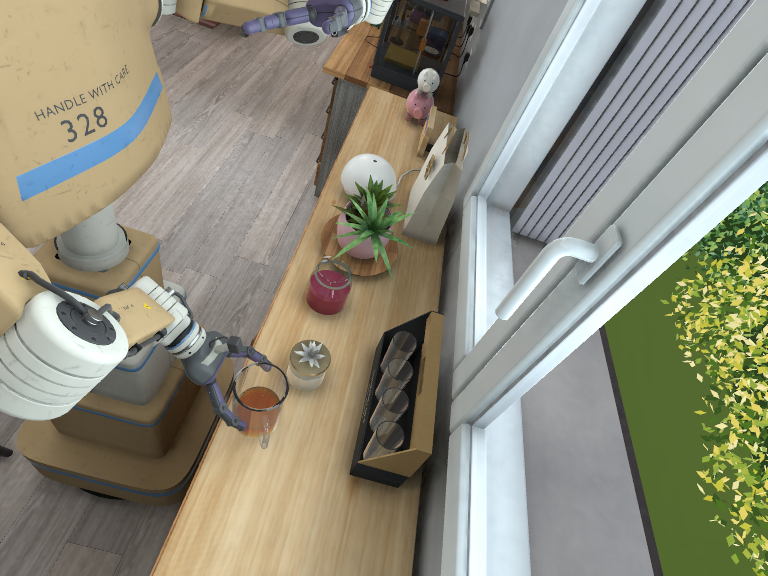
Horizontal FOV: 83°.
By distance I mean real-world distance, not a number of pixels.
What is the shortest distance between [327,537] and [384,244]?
697 millimetres

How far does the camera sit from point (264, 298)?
2057 millimetres

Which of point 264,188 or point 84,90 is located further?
point 264,188

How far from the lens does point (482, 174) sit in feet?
3.21

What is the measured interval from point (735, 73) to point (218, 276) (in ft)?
6.67

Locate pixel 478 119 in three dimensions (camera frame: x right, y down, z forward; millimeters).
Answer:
(334, -596, 1545)

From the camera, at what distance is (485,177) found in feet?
3.21

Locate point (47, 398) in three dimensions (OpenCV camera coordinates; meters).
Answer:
(-0.289, 0.095, 0.376)

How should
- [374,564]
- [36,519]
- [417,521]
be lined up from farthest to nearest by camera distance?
[36,519] → [417,521] → [374,564]

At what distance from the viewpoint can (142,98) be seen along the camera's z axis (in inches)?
28.78

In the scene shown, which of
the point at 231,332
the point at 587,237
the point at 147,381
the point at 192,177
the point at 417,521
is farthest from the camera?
the point at 192,177

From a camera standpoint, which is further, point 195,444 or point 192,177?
point 192,177

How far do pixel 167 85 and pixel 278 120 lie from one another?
751 mm

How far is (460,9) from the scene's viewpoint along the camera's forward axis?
6.314 feet

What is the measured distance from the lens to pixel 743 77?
318 mm

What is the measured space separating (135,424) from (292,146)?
7.126ft

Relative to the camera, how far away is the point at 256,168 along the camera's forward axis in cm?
264.1

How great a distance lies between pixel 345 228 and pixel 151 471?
3.072 feet

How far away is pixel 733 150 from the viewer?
30.1cm

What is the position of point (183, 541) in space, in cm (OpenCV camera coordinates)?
(-32.2, 40.8, 70.3)

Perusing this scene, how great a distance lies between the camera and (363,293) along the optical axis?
3.749 feet

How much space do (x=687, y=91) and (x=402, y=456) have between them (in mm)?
624

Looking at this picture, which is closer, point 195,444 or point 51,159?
point 51,159
